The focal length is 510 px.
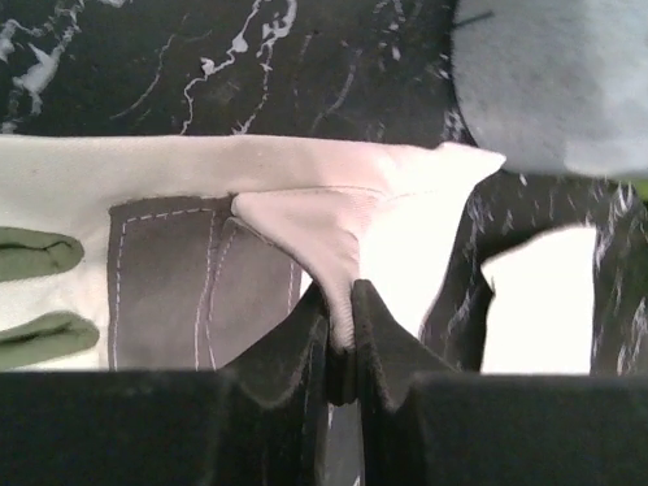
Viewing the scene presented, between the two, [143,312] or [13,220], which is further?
[143,312]

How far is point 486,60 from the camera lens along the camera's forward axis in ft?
0.901

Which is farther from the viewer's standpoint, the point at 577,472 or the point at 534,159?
the point at 534,159

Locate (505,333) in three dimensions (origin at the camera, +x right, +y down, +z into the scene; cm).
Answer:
(11.9, 5.9, 32.9)

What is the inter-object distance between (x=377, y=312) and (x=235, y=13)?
0.162 m

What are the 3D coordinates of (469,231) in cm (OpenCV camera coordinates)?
(9.2, -0.7, 31.8)

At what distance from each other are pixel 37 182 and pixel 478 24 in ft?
0.764

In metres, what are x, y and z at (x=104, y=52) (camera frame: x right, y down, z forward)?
(-0.082, -0.071, 0.190)

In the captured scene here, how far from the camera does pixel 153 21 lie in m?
0.199

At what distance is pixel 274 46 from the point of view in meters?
0.229

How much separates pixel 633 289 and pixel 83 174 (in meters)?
0.471

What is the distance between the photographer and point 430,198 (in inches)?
9.12

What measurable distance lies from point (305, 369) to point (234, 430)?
44mm

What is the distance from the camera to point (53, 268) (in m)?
0.183

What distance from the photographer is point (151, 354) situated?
19.9 cm

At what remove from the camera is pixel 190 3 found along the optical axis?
206 mm

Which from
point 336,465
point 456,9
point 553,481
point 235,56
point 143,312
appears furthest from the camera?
point 456,9

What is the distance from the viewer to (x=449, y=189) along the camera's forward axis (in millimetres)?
242

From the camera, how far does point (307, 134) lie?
0.243 metres

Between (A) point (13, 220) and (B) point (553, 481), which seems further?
(A) point (13, 220)

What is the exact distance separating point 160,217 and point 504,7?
0.208 metres

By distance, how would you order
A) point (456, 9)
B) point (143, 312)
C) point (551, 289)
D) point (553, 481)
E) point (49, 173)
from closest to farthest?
point (553, 481) → point (49, 173) → point (143, 312) → point (456, 9) → point (551, 289)

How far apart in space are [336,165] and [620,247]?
355mm
